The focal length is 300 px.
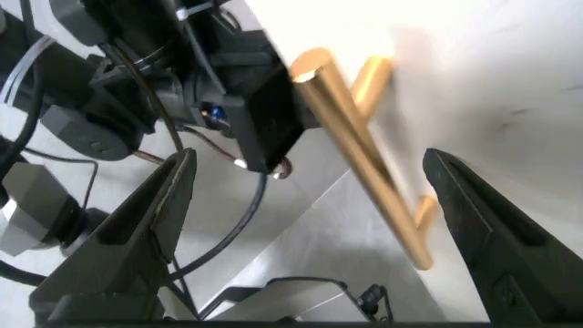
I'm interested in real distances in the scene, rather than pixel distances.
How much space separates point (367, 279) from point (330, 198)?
26.8cm

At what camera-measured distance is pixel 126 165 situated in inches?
24.10

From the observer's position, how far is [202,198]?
747mm

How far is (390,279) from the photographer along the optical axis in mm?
714

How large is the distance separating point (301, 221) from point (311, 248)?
0.095 m

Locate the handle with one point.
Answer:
[364,173]

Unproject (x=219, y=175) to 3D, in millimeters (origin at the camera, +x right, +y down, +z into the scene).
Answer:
(-177, 32, 732)

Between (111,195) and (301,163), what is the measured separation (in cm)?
46.0

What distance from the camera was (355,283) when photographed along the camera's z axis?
75.6 cm

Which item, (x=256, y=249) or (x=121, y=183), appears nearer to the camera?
(x=121, y=183)

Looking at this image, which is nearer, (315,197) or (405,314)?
(405,314)

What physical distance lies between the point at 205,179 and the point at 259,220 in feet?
0.758

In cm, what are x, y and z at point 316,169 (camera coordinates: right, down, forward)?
(7.3, 1.9, 86.1)

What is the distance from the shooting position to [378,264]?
29.48 inches

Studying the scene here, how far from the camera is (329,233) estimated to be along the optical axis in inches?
34.33

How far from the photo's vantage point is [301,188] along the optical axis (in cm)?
87.7

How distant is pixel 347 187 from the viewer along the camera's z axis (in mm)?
911
